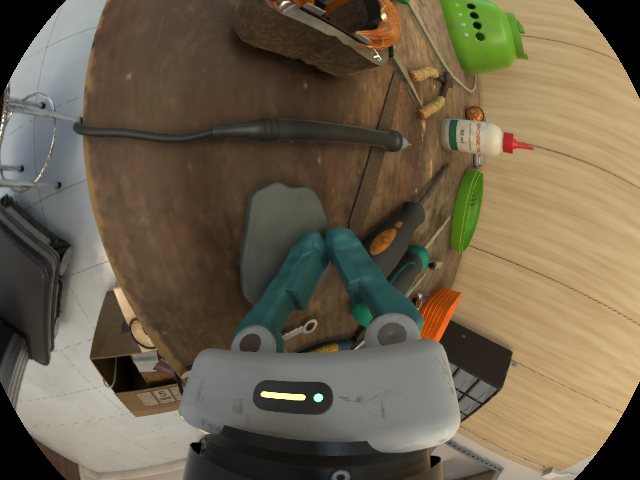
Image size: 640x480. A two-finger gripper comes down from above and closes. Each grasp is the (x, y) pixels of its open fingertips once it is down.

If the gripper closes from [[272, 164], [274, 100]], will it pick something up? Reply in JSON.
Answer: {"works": true}

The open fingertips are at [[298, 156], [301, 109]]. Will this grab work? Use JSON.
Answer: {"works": true}

